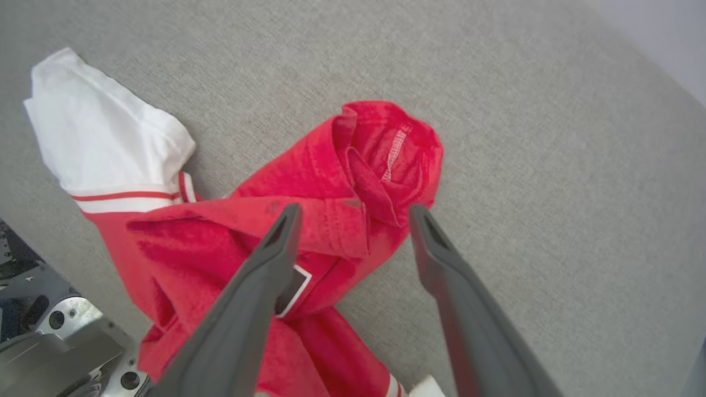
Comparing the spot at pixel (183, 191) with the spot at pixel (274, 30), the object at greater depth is the spot at pixel (274, 30).
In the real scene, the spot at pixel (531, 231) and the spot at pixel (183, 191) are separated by 26.4 centimetres, point to point.
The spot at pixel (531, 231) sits 21.5 centimetres from the camera.
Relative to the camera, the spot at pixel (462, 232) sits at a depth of 21.0 centimetres.
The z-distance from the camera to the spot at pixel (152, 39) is 20.4 centimetres.
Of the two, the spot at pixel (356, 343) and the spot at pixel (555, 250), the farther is the spot at pixel (555, 250).
